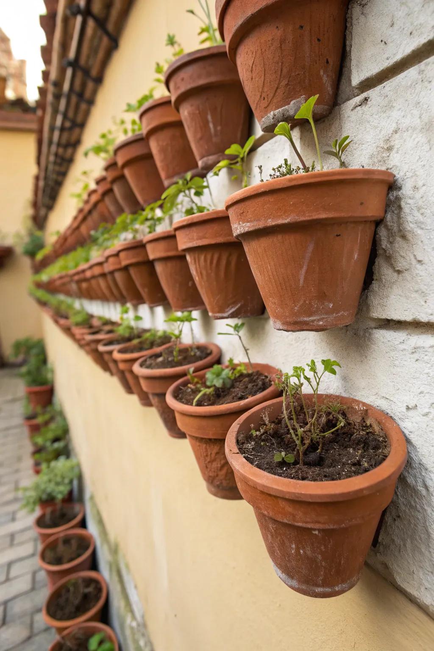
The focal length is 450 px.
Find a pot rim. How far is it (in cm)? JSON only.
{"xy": [321, 487], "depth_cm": 35.8}
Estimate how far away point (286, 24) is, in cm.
39.6
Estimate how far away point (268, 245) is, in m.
0.414
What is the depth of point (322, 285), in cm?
39.9
